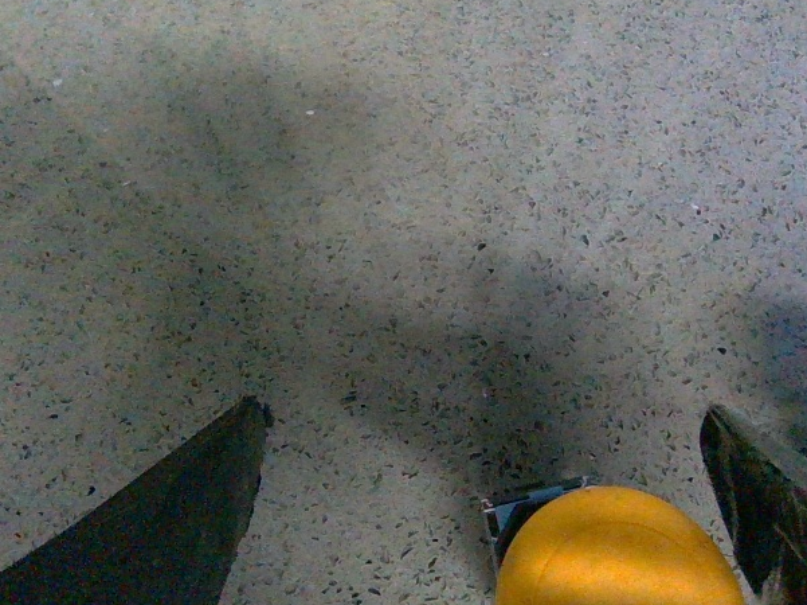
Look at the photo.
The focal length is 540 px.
Query: need to line the fingers up with the yellow button at column 618, row 554, which way, left or right?
A. left B. right
Result: B
